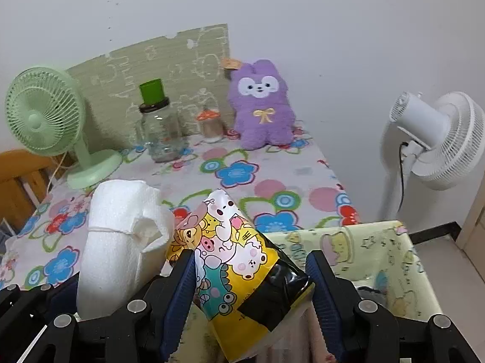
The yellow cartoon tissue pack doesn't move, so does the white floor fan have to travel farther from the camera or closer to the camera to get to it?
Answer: closer
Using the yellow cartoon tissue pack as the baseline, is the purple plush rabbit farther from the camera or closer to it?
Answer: farther
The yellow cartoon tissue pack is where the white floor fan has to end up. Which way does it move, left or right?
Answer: left
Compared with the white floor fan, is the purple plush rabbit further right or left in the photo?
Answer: left
